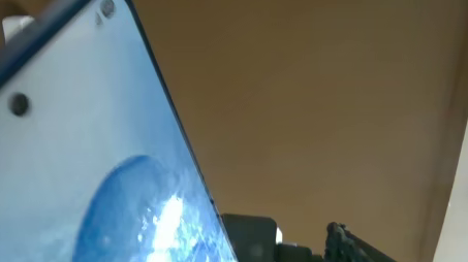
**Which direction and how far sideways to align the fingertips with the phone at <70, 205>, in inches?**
0.9 inches to the left

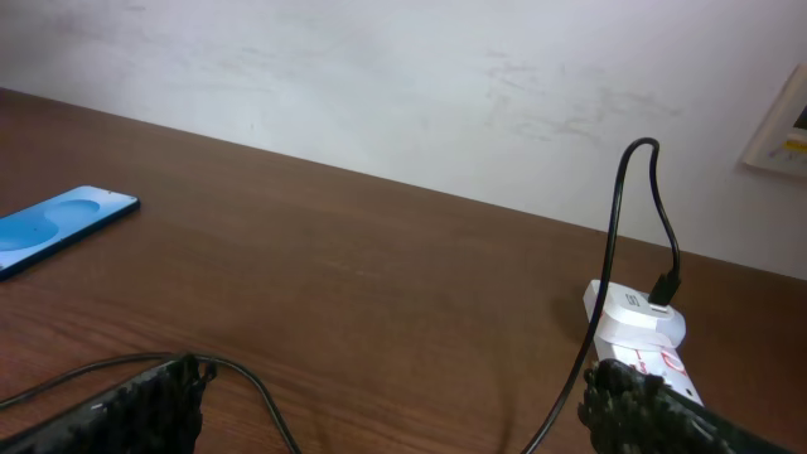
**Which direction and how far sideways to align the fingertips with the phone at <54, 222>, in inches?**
13.1 inches to the left

